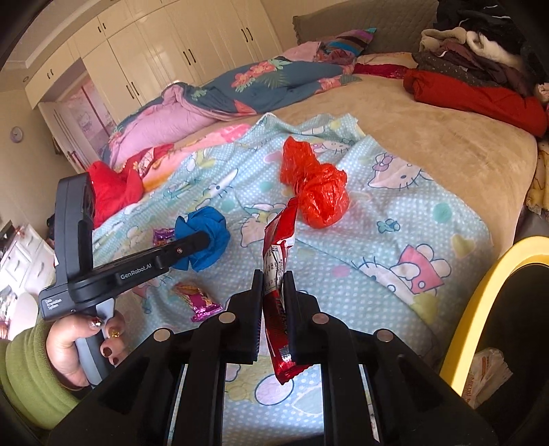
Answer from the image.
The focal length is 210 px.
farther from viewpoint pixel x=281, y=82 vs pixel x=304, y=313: Pixel x=281, y=82
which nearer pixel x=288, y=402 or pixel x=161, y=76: Pixel x=288, y=402
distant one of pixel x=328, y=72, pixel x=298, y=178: Pixel x=328, y=72
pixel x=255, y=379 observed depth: 14.2 centimeters
